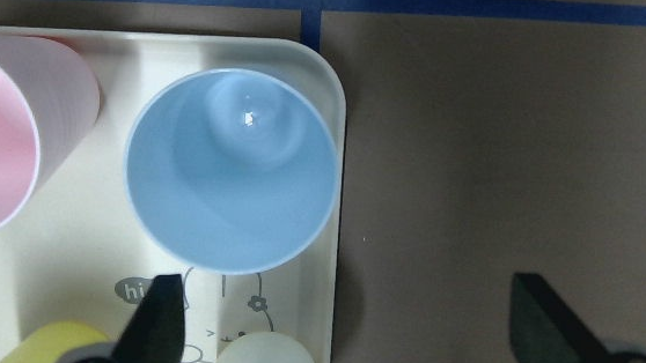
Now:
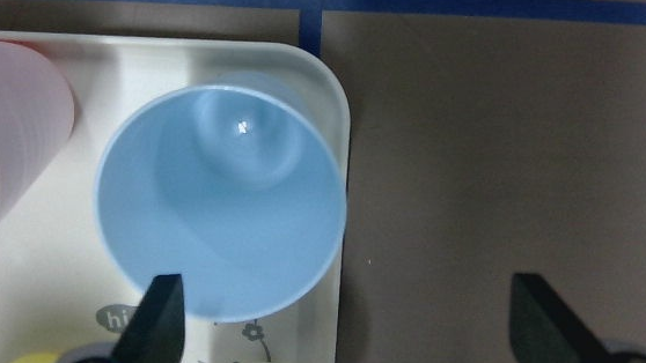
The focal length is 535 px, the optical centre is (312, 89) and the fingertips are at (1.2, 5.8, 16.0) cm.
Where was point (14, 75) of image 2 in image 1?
[50, 65]
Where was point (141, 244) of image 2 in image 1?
[162, 211]
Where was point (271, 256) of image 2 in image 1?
[274, 223]
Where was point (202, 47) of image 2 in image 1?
[214, 43]
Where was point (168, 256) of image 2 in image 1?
[185, 223]
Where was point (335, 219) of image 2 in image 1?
[329, 189]
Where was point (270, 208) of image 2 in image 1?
[274, 184]
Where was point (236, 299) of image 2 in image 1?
[242, 258]
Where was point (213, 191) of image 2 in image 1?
[224, 169]
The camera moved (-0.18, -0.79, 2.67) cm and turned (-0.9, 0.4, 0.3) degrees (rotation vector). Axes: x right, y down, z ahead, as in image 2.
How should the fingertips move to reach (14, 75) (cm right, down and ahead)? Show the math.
Match in image 1: (50, 65)
Lens distortion: small
Without the rotation = (50, 65) rotated by (0.9, -0.4, -0.3) degrees = (45, 58)
Parallax in x = 45 - 14 = 31 px
Pixels from centre = 45 - 312 = -267 px
Depth = (focal length * move right - pixels from centre * move ahead) / parallax = (535 * (-0.18) - (-267) * 2.67) / 31 = (-96.3 - (-712.89)) / 31 = 616.59 / 31 = 19.9 cm
Right of the camera = (x - centre x) * depth / focal length = (14 - 312) * 19.9 / 535 = -11.1 cm
Down from the camera = (y - centre y) * depth / focal length = (75 - 89) * 19.9 / 535 = -0.5 cm
Offset = (right, down, depth) - fingertips = (-11.1, -0.5, 19.9) - (1.2, 5.8, 16.0) = (-12.3, -6.3, 3.9) cm
Between the fingers? no
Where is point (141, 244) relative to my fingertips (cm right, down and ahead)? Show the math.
Match in image 1: (162, 211)
Lens distortion: small
Without the rotation = (162, 211) rotated by (0.9, -0.4, -0.3) degrees = (159, 203)
Parallax in y = 203 - 244 = -41 px
Pixels from centre = 203 - 89 = 114 px
Depth = (focal length * move down - pixels from centre * move ahead) / parallax = (535 * (-0.79) - 114 * 2.67) / (-41) = (-422.65 - 304.38) / (-41) = -727.03 / (-41) = 17.7 cm
Right of the camera = (x - centre x) * depth / focal length = (141 - 312) * 17.7 / 535 = -5.7 cm
Down from the camera = (y - centre y) * depth / focal length = (244 - 89) * 17.7 / 535 = 5.1 cm
Offset = (right, down, depth) - fingertips = (-5.7, 5.1, 17.7) - (1.2, 5.8, 16.0) = (-6.9, -0.7, 1.7) cm
Between the fingers? no
